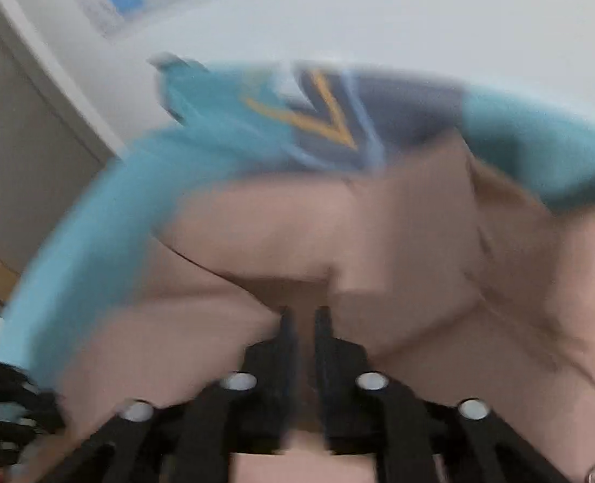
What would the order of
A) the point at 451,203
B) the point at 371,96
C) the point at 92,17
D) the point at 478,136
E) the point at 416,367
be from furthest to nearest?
the point at 92,17 > the point at 371,96 > the point at 478,136 > the point at 451,203 > the point at 416,367

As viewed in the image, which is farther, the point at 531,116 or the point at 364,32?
the point at 364,32

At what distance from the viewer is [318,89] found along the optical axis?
241mm

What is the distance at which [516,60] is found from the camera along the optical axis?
135mm

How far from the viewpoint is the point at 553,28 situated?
4.09 inches

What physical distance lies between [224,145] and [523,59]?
0.280 m

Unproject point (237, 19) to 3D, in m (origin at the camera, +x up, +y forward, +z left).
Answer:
(0.194, 0.240, 0.053)

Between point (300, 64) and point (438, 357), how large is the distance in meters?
0.234

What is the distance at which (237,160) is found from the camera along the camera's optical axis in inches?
11.86

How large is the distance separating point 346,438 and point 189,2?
0.352 m

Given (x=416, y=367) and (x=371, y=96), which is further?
(x=371, y=96)

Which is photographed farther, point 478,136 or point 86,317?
point 86,317

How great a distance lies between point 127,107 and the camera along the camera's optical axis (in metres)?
0.589

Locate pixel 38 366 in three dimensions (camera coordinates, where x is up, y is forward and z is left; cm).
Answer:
(-12.0, 22.7, 24.5)

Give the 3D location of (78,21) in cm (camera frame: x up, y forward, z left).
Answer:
(37.8, 38.7, 38.4)

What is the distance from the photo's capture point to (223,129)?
349mm

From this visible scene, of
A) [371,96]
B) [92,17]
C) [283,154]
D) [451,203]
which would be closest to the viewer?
[451,203]

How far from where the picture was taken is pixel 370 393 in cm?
7.4

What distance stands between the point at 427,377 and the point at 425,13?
0.625 ft

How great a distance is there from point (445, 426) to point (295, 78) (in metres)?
0.259

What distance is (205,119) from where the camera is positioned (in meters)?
0.370

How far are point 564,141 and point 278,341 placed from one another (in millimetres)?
181

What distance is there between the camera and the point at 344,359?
9.2 cm
